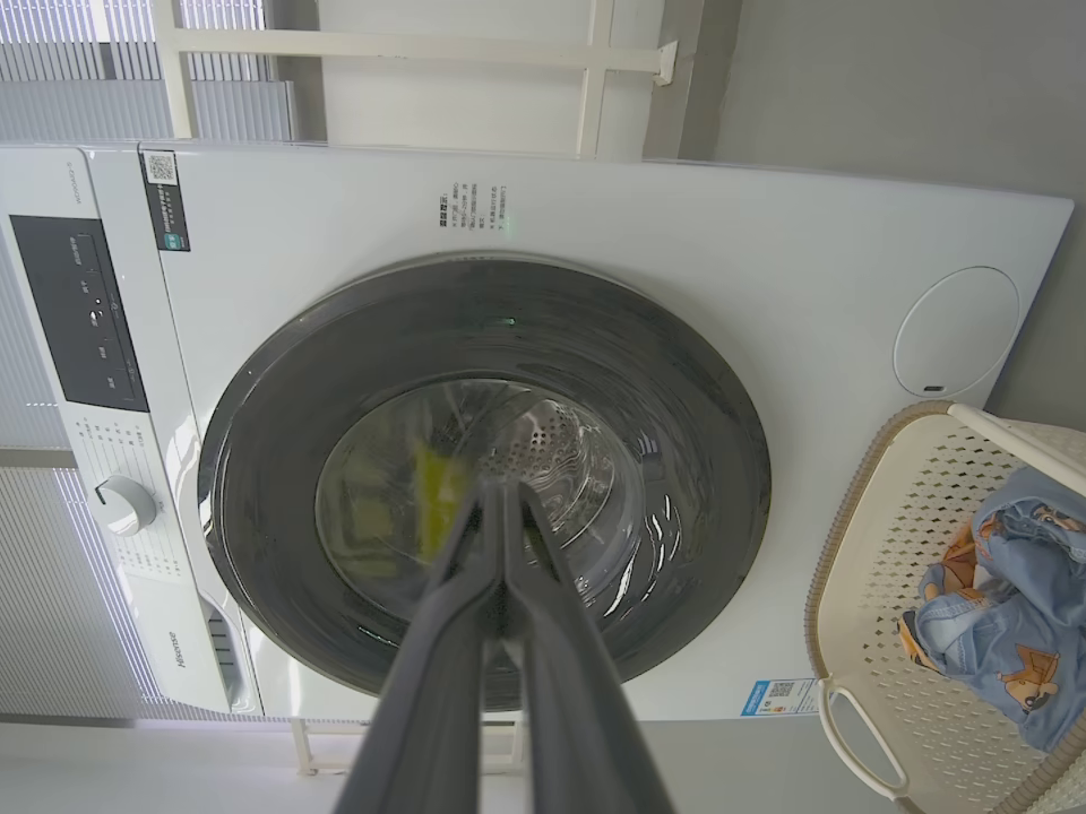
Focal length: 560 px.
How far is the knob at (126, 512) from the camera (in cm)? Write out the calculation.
Actual size: about 5.4 cm
Edge pixels: (105, 481), (139, 530)
Apparent size = sqrt((139 - 105)^2 + (530 - 481)^2) = 60 px
Distance from the camera = focal length * actual size / apparent size = 560 * 5.4 / 60 = 50.4 cm
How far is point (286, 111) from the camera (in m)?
1.15
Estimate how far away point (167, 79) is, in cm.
100.6
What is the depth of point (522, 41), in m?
1.06
